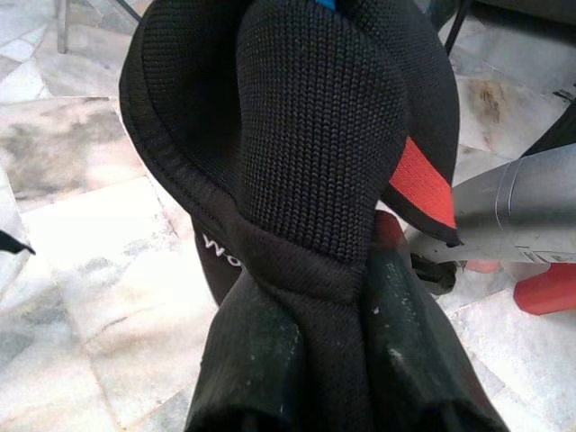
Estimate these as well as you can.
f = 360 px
- Estimate depth: pixel [331, 54]. Tell me briefly.
- Relative to the camera, pixel [331, 54] sits at a depth of 0.061 meters.
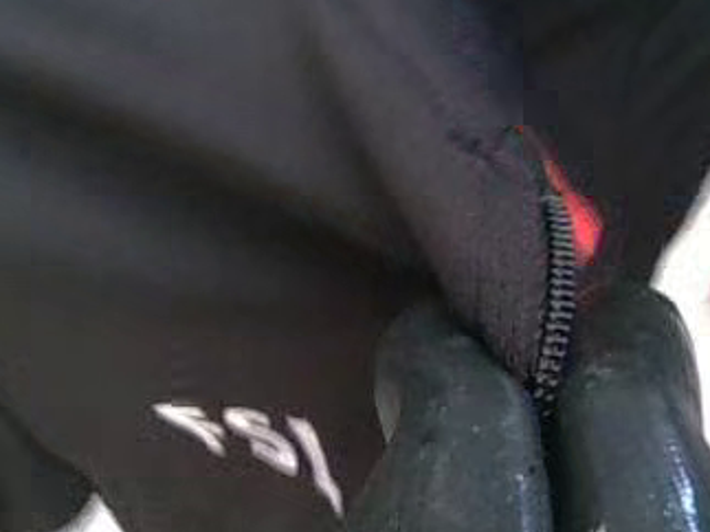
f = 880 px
- Estimate depth: pixel [7, 407]. Tell me briefly.
- Relative to the camera, pixel [7, 407] sits at a depth of 0.244 meters.
